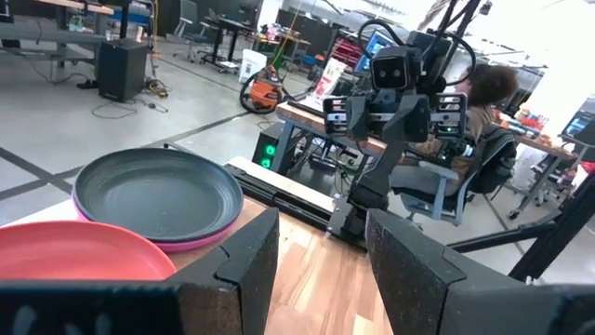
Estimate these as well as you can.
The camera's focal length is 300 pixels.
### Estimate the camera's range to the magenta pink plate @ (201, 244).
0.34 metres

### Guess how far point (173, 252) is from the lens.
0.32 metres

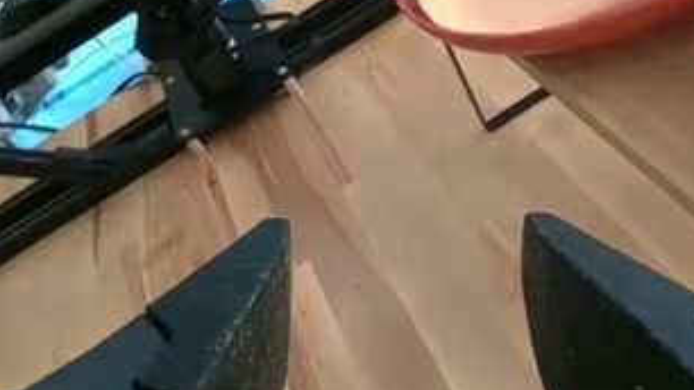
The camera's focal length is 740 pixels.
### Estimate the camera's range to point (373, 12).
0.71 metres

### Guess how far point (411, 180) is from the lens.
0.55 metres

